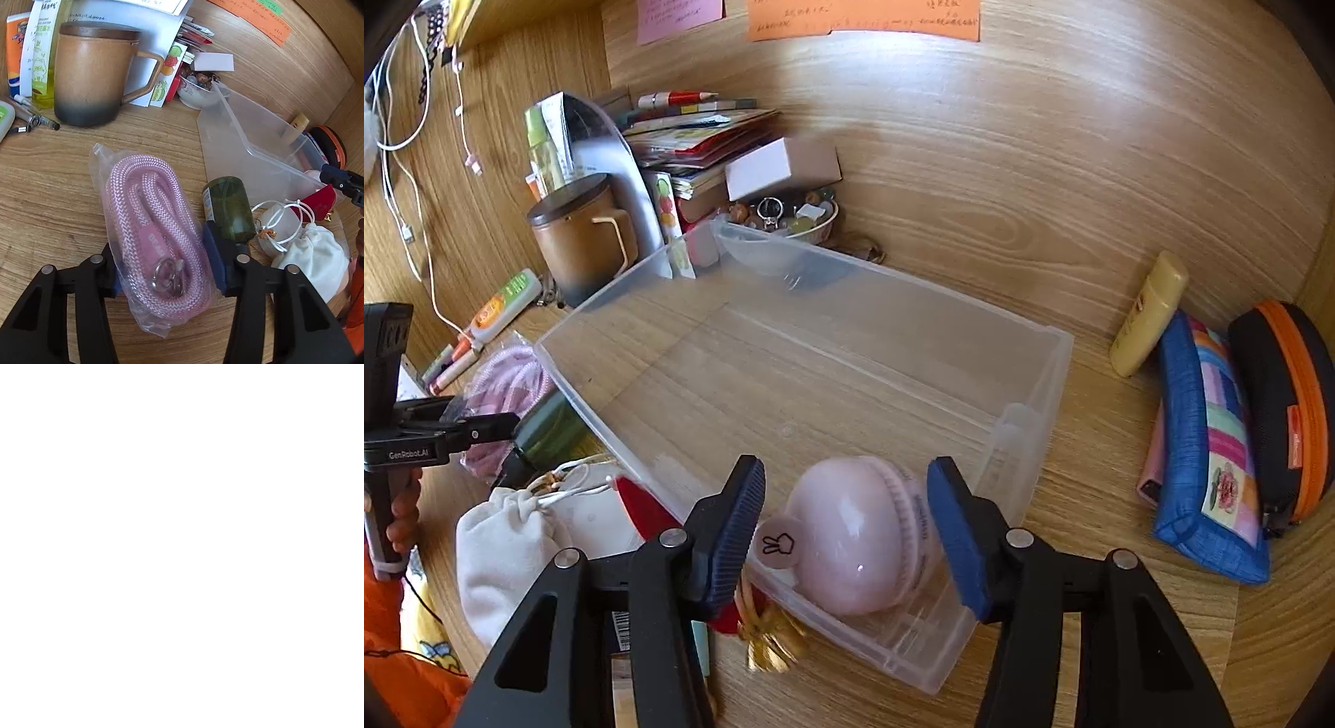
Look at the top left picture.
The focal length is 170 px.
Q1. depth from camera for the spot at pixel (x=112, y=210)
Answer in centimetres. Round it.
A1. Close to 9 cm.

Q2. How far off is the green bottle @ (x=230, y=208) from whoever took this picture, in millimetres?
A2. Around 133 mm.

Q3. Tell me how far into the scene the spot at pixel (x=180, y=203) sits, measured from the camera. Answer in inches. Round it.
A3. Roughly 4 in from the viewpoint.

